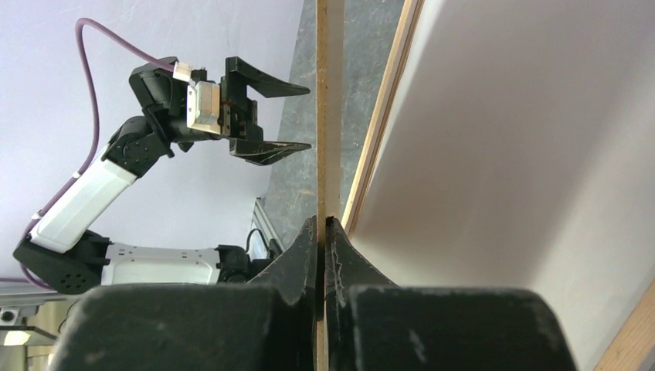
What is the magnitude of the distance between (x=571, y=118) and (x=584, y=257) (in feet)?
0.326

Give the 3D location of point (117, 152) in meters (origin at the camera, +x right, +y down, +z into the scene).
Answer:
(-0.296, -0.048, 0.472)

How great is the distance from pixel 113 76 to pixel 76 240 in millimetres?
415

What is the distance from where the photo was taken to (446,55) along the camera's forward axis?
0.357 m

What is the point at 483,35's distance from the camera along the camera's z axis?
316 millimetres

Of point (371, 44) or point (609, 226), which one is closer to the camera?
point (609, 226)

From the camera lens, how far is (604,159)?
0.727 ft

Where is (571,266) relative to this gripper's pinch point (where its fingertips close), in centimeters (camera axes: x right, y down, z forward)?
(17.5, 3.9, 8.4)

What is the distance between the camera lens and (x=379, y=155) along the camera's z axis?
45.3 centimetres

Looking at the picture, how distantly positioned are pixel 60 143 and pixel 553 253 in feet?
3.090

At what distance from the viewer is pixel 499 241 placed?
0.285m

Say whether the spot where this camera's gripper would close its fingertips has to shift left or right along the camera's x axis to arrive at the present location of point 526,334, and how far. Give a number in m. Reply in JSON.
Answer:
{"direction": "right", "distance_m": 0.020}

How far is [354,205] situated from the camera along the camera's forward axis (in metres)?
0.478

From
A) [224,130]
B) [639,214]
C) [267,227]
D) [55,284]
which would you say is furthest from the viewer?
[267,227]

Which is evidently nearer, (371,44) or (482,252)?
(482,252)

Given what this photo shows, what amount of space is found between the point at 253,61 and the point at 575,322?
83.3 centimetres

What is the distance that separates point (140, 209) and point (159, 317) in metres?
0.976

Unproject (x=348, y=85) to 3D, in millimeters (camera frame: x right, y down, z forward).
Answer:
(37, -165, 545)

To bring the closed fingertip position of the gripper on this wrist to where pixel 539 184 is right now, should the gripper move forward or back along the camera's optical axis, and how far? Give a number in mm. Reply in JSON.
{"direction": "forward", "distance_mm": 108}

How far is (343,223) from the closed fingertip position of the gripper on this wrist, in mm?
353

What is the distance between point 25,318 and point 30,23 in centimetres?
67.6

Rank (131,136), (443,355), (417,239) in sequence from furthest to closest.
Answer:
(131,136) → (417,239) → (443,355)

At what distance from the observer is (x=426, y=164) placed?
0.371 metres

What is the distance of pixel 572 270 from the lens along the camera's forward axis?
0.233 m

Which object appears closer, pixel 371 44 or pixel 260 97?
pixel 371 44

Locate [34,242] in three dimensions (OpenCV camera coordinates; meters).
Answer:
(-0.434, 0.083, 0.493)

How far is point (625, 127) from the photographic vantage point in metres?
0.213
